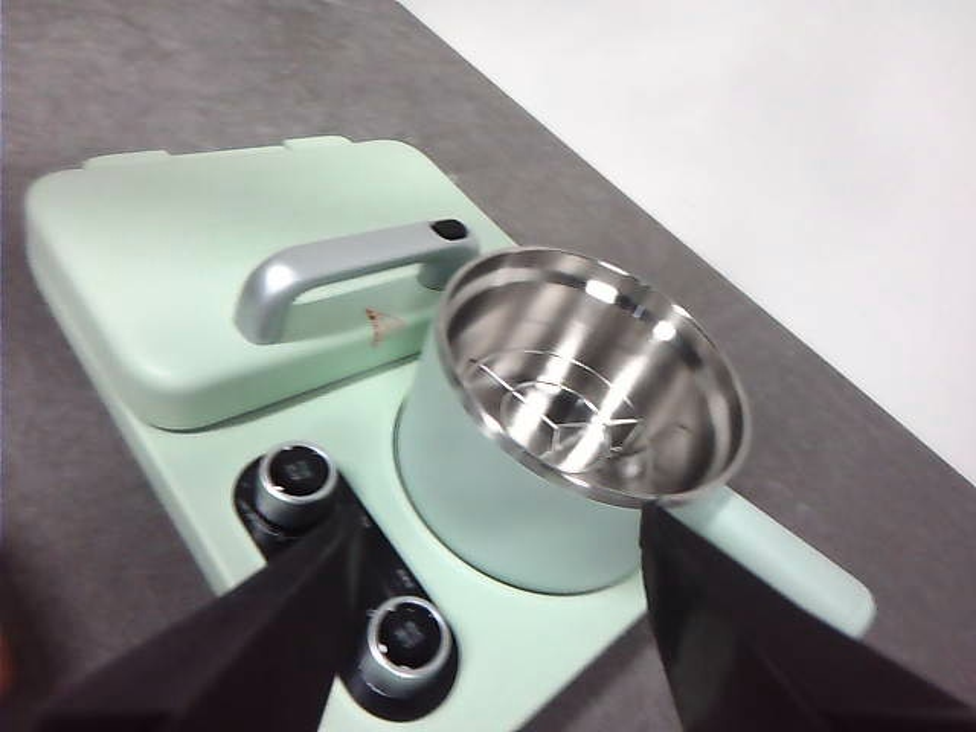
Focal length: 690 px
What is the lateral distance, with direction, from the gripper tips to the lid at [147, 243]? left by 17.6 cm
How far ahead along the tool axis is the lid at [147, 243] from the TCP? approximately 23.8 cm
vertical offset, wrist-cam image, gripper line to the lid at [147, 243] up by 0.4 cm
